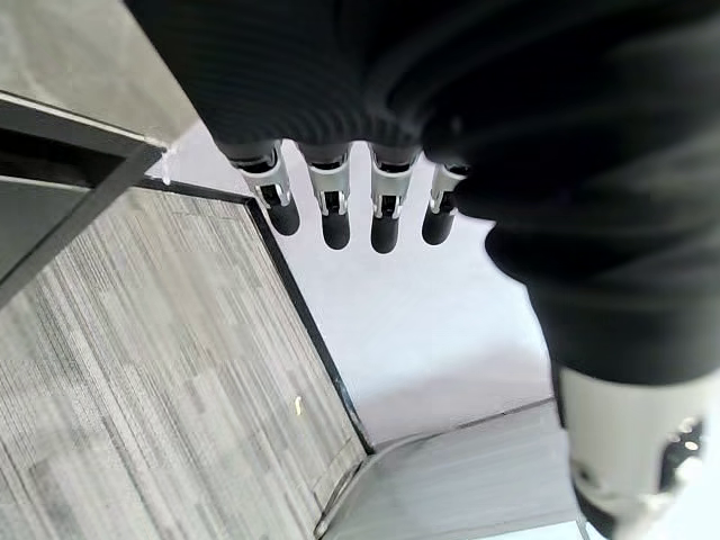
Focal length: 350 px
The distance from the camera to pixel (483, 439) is 107.7 cm.
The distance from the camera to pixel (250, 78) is 6.8 cm.
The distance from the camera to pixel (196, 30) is 6.0 cm.
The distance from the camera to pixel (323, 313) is 143.3 cm.
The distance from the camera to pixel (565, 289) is 6.5 cm.
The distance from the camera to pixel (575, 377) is 7.6 cm.
